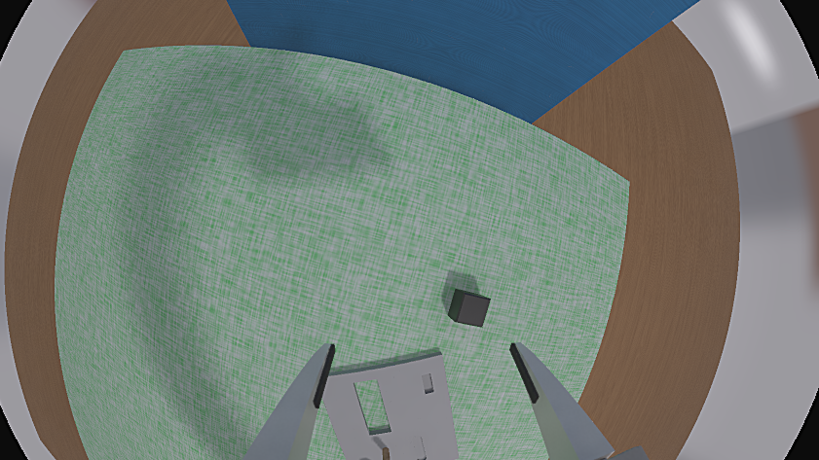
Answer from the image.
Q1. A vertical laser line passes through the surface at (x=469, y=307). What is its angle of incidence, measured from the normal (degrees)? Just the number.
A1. 0

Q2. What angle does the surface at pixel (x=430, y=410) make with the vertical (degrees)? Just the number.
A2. 90

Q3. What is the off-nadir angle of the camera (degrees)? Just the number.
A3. 9

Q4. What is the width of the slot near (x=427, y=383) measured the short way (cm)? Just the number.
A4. 1.0

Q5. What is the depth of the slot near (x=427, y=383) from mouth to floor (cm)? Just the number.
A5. 0.5

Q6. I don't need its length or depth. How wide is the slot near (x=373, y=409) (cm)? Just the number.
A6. 2.5

